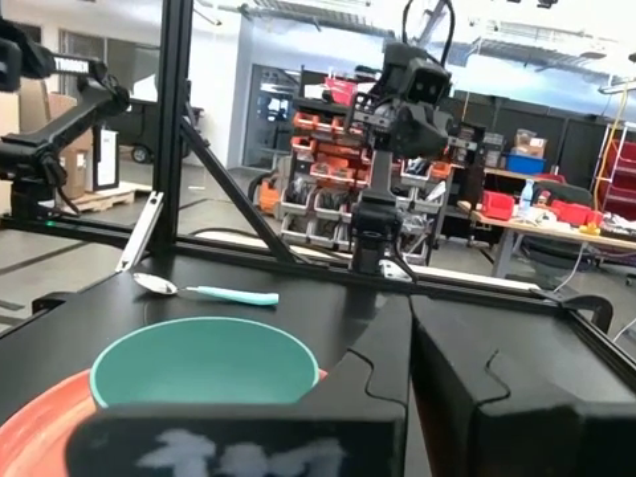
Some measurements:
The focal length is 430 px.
Side offset from my fingertips to the bowl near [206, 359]? Roughly is fine. Don't use digits.
fourteen centimetres left

Side offset from my fingertips to the plate near [20, 452]? Roughly is fine. Don't use digits.
twenty-two centimetres left

Is it an upward or downward move in the gripper's image to point at the bowl?
down

In the direction the gripper is pointing, how far off is the bowl? Roughly is fine. Don't use digits.
nineteen centimetres

Up or down from the gripper's aim in the wrist cam: how far to the plate near [20, 452]? Roughly is fine. Don't use digits.
sixteen centimetres down

